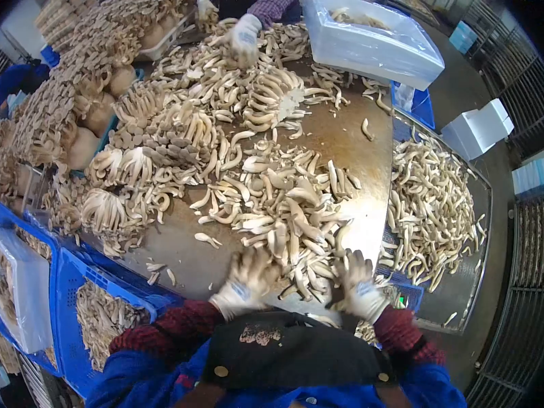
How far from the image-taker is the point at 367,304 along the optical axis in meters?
0.377

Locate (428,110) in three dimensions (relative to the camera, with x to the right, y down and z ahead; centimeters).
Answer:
(152.4, -91.5, 144.8)

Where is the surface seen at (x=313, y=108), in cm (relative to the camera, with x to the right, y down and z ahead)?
(12.8, -29.1, 58.3)

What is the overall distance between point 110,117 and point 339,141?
72.2cm

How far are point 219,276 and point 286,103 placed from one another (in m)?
0.472

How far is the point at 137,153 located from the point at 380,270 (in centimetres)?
80.7

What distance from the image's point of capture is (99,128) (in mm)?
469

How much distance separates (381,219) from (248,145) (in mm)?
417

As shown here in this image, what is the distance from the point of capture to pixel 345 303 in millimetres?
417

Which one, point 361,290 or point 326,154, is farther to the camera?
point 326,154

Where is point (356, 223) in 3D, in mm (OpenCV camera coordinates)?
(218, 49, 510)

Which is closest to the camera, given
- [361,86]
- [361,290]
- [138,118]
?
[361,290]

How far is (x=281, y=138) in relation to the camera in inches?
22.10

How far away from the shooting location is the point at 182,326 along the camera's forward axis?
0.306 meters

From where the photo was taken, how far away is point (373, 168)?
54.7 cm

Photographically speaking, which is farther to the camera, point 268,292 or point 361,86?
point 361,86

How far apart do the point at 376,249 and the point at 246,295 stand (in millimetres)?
350

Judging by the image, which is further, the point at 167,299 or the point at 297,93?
the point at 297,93

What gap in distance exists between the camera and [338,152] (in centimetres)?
55.0

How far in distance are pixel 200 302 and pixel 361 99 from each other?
29.79 inches

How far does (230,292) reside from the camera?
405 mm

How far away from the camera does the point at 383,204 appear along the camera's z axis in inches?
20.62

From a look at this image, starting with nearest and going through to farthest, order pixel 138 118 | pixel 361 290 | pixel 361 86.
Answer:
pixel 361 290
pixel 138 118
pixel 361 86
